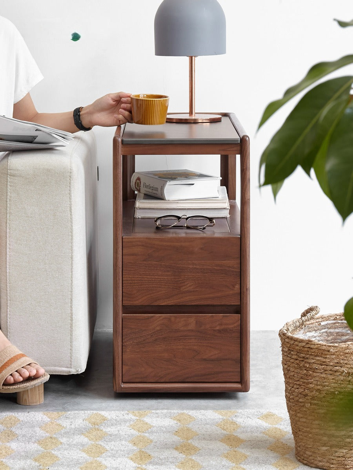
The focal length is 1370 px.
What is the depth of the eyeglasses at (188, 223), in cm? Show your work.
Opposite edges: (154, 221), (215, 223)
Actual size ≈ 14.3 cm
Apparent size = √((215 - 154)² + (223 - 221)²) = 61 px
Depth = focal length · actual size / apparent size = 1370 · 14.3 / 61 = 321.2 cm
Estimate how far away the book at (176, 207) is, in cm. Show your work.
Opposite edges: (134, 206), (228, 202)
Actual size ≈ 22.3 cm
Apparent size = √((228 - 134)² + (206 - 202)²) = 94 px
Depth = focal length · actual size / apparent size = 1370 · 22.3 / 94 = 325.0 cm
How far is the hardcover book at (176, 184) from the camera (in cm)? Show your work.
Opposite edges: (130, 187), (220, 182)
Actual size ≈ 21.2 cm
Apparent size = √((220 - 130)² + (187 - 182)²) = 90 px
Depth = focal length · actual size / apparent size = 1370 · 21.2 / 90 = 322.7 cm
